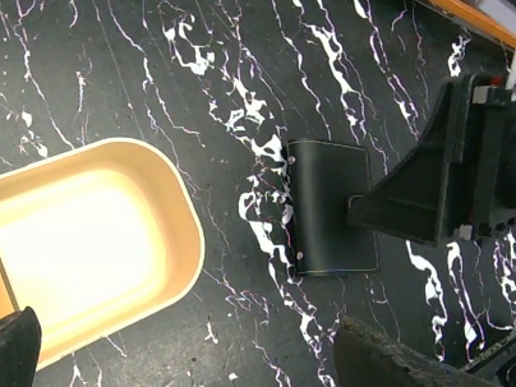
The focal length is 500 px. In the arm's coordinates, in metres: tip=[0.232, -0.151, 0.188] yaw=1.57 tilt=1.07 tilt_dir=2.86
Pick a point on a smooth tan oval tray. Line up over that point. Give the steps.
Smooth tan oval tray: at (95, 231)
Spot straight below the gripper: (62, 326)
Offset right in the image ≈ 0.019 m
Offset up in the image ≈ 0.059 m
Image right, in the arm's axes = (cos(yaw), sin(yaw)) = (cos(1.57), sin(1.57)) = (0.001, 1.000)
Image up, in the arm's axes = (-sin(yaw), cos(yaw)) = (-1.000, 0.001)
Move = offset right × image right + offset up × image up = 0.019 × (0.001, 1.000) + 0.059 × (-1.000, 0.001) = (-0.059, 0.019) m
Target = tip + move = (0.232, -0.151) + (-0.059, 0.019) = (0.173, -0.132) m
Distance to move = √((-0.059)² + 0.019²) = 0.062 m
Lined up before the move (within 0.02 m)? 0.062 ≥ 0.02, so no
